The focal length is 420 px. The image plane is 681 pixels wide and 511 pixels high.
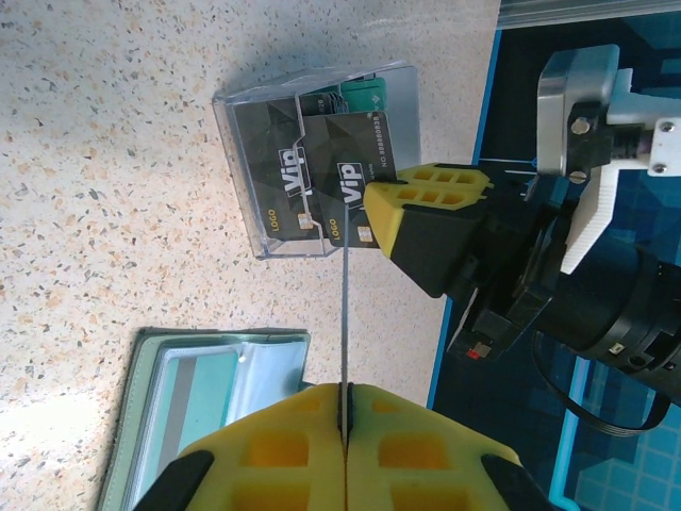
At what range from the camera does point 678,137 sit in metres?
0.134

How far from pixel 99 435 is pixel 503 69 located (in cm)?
78.5

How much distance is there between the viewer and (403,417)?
0.073m

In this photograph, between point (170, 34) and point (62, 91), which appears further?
point (170, 34)

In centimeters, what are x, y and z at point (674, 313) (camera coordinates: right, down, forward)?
(14.3, 2.5, 17.5)

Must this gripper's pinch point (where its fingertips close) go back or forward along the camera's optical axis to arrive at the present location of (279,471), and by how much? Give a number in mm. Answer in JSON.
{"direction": "back", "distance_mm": 36}

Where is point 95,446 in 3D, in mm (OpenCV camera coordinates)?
(-122, 95, 203)

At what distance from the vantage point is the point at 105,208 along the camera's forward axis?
0.189 meters

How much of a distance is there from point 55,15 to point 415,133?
0.691ft

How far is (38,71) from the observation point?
15.8cm

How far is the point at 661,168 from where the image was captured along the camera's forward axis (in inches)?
5.58

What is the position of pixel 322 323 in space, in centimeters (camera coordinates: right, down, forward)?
(-1.5, 6.0, 36.5)

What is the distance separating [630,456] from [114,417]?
68.6cm

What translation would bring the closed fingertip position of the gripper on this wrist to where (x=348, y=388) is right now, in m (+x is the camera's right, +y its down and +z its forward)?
(0.000, -0.007, -0.007)

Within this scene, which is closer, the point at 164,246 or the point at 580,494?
the point at 164,246

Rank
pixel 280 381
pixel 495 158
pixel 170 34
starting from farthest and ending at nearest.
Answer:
pixel 495 158, pixel 280 381, pixel 170 34

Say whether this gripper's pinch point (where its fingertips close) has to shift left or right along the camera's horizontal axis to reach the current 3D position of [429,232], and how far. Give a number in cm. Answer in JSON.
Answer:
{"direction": "right", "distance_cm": 4.1}

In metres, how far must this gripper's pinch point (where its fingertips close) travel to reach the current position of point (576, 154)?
0.125

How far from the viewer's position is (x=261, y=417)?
72 mm

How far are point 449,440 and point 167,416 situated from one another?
0.202 m

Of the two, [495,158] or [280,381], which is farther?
[495,158]

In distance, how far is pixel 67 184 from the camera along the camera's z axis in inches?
6.83

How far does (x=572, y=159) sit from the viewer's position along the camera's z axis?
0.152m

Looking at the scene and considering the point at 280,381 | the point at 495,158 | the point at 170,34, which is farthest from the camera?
the point at 495,158

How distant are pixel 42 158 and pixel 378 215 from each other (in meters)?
0.151

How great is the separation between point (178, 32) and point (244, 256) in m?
0.130

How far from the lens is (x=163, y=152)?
20.9 centimetres
